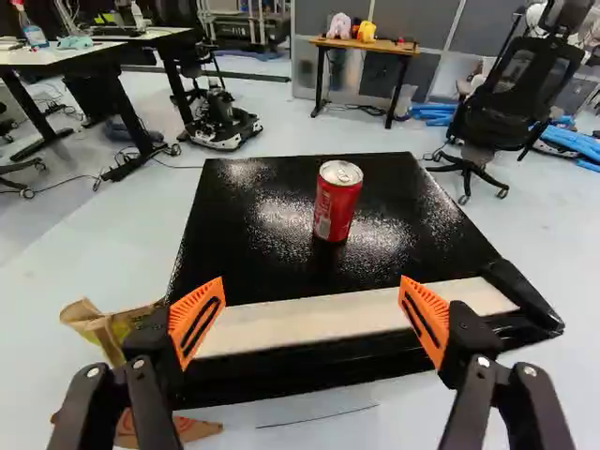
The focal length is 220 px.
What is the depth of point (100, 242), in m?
1.29
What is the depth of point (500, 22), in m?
2.10
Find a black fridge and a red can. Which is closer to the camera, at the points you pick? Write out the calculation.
Black fridge: at (246, 230), depth ≈ 34.2 cm
Red can: at (337, 201), depth ≈ 27.8 cm
Compare the depths: 27.8 < 34.2
Answer: red can
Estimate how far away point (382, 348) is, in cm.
24.0
